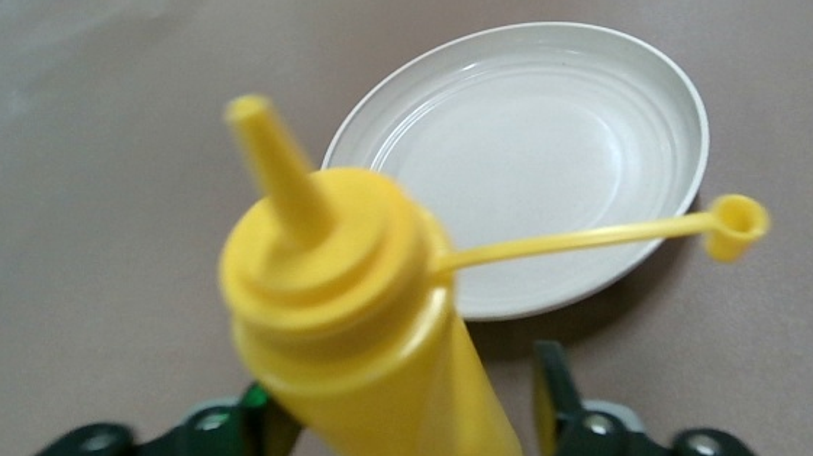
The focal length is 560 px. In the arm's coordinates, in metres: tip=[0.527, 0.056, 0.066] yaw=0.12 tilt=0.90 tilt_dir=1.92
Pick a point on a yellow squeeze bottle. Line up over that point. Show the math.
Yellow squeeze bottle: at (349, 330)
Spot straight below the gripper: (424, 366)
Gap right in the picture: about 0.009 m (measured in the arm's xy plane; from this camera angle, the point appears left of the landing spot)
Gap up in the picture: about -0.022 m (measured in the arm's xy plane; from this camera angle, the point appears above the landing spot)
Picture right, in the arm's axes = (cos(yaw), sin(yaw)) = (cos(0.12), sin(0.12)) = (0.993, 0.120)
Picture up, in the arm's axes = (-sin(yaw), cos(yaw)) = (-0.120, 0.993)
Move = gap right * picture right + gap up * picture up = 0.009 * (0.993, 0.120) + (-0.022) * (-0.120, 0.993) = (0.012, -0.021) m
New position = tip + move = (0.527, 0.056) + (0.012, -0.021) = (0.539, 0.035) m
Length of the move = sqrt(0.012^2 + (-0.021)^2) = 0.024 m
Already lined up (within 0.02 m)? 0.024 >= 0.02, so no
